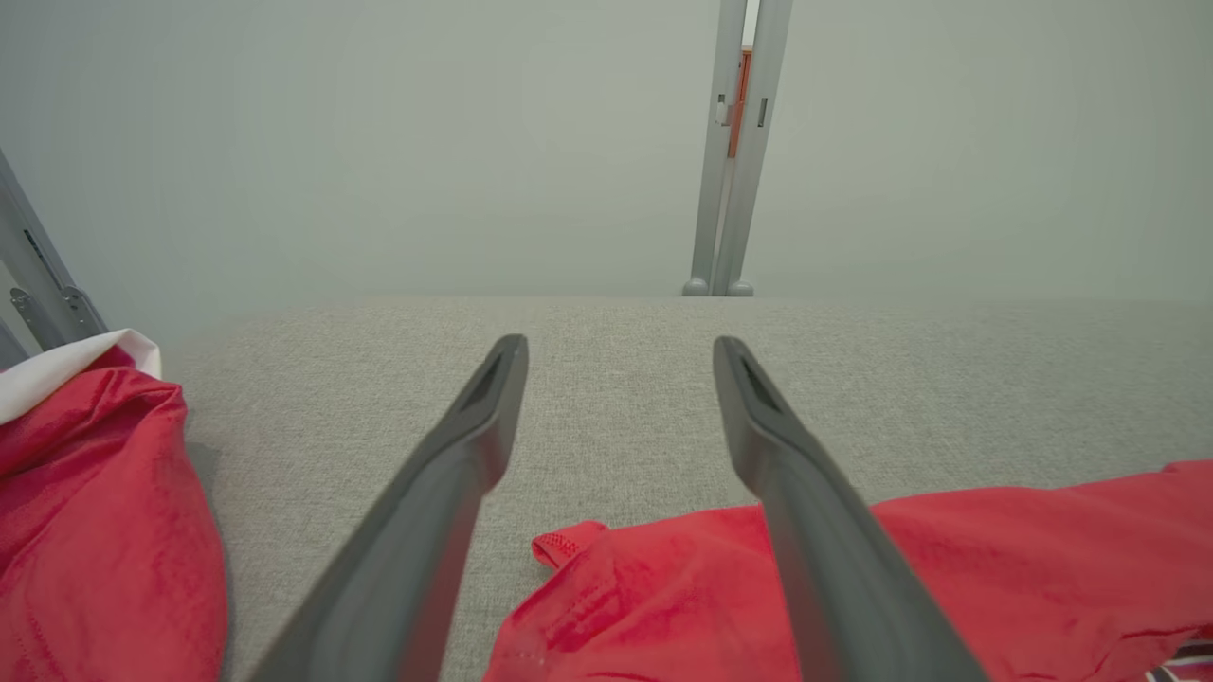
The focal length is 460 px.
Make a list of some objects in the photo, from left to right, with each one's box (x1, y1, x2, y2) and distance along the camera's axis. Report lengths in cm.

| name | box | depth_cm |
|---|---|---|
| red fabric bag | [485, 461, 1213, 682] | 16.9 |
| metal frame post | [683, 0, 747, 296] | 59.3 |
| metal frame post | [711, 0, 792, 296] | 59.4 |

